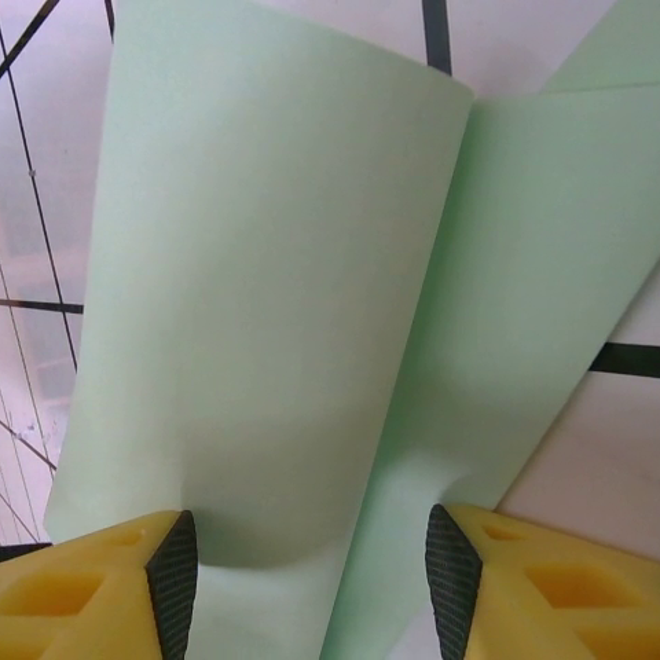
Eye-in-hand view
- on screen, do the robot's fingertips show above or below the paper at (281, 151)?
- below
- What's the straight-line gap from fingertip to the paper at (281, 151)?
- 0.063 m
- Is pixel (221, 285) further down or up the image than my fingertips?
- up
